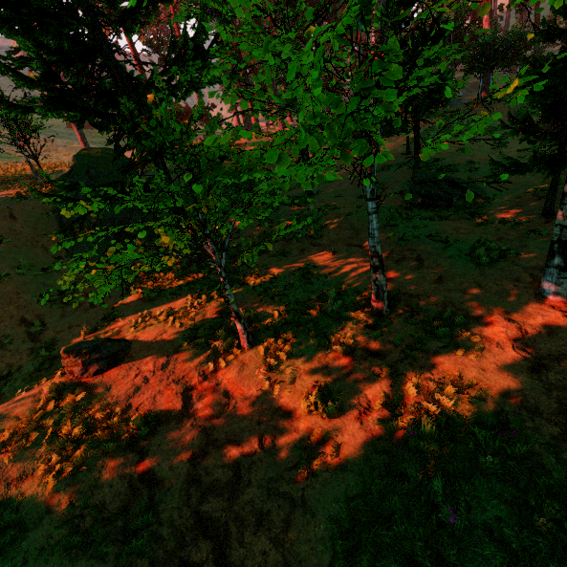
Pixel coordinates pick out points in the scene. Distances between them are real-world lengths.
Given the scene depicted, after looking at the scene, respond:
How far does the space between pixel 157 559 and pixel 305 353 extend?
4158 mm

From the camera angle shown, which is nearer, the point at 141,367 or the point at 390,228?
the point at 141,367

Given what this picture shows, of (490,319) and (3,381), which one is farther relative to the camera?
(3,381)

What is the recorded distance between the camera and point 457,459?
4.37 meters

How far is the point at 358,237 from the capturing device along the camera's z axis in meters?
11.0

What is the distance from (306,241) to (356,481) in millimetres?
8914

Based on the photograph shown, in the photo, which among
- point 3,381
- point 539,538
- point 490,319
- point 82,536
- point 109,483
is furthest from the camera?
point 3,381

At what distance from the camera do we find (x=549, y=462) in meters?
4.03

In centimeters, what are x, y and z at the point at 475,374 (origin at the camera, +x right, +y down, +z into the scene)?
(335, 158, 544)

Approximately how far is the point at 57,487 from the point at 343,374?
534 cm

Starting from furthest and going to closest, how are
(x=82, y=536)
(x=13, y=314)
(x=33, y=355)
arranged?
(x=13, y=314)
(x=33, y=355)
(x=82, y=536)

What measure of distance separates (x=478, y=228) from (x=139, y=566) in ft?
38.5

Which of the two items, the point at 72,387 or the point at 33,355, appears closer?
the point at 72,387

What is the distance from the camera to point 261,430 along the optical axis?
5598 mm

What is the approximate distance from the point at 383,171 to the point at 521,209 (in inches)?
378

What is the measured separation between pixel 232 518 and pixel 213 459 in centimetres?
100

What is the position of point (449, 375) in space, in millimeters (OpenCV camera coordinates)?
(2960, 1629, 5538)

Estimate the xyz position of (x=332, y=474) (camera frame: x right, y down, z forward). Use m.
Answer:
(0.72, 2.85, 4.64)

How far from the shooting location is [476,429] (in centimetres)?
427

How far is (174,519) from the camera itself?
182 inches

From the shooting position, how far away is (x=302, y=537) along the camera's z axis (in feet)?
13.4

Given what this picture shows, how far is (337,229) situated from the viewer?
468 inches

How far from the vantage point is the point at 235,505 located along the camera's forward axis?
184 inches
